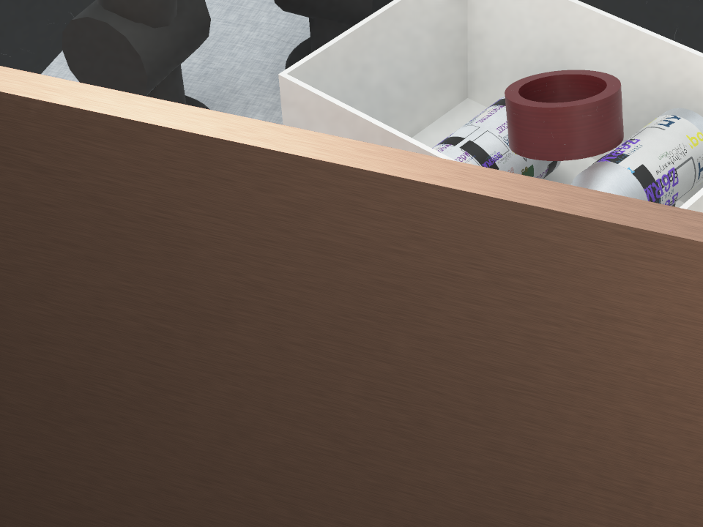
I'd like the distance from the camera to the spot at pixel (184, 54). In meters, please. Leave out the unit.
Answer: 1.56
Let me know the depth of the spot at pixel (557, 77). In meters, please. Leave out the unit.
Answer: 1.46
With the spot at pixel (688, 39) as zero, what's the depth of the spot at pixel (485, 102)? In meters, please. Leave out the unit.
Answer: -1.39
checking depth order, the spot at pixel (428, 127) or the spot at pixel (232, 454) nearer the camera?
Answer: spot at pixel (232, 454)
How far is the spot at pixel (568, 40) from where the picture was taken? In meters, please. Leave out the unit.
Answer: 1.56
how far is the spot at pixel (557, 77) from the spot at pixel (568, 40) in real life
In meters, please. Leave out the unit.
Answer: 0.11
